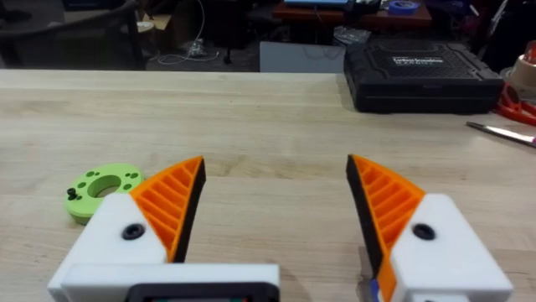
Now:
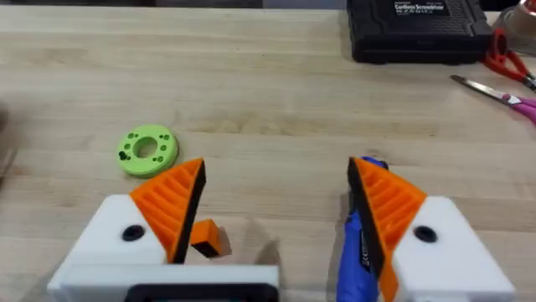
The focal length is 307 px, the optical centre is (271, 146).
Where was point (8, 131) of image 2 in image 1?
out of view
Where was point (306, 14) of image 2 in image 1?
[303, 76]
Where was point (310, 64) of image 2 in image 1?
[309, 113]
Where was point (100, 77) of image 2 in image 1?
[75, 124]
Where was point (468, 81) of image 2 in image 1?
[487, 127]
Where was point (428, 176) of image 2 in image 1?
[472, 224]
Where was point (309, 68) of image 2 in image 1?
[308, 117]
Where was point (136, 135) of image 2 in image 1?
[96, 173]
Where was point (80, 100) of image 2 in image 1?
[44, 143]
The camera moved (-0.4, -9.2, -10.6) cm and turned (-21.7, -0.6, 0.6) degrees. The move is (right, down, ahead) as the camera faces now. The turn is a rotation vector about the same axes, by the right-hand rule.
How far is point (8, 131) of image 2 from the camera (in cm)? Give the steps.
Same point in image 1: out of view, so can't triangulate
Depth: about 51.5 cm
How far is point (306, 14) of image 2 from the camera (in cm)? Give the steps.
Same point in image 1: (303, 76)
Lens distortion: small
Corrected for the turn = (303, 76) rotated by (21.7, 0.6, -0.6) degrees = (311, -66)
Parallax in y = -66 - 14 = -80 px
Pixels from centre = -66 - 146 = -212 px
Depth = (focal length * move down - pixels from centre * move ahead) / parallax = (307 * (-9.2) - (-212) * (-10.6)) / (-80) = (-2824.4 - 2247.2) / (-80) = -5071.6 / (-80) = 63.4 cm
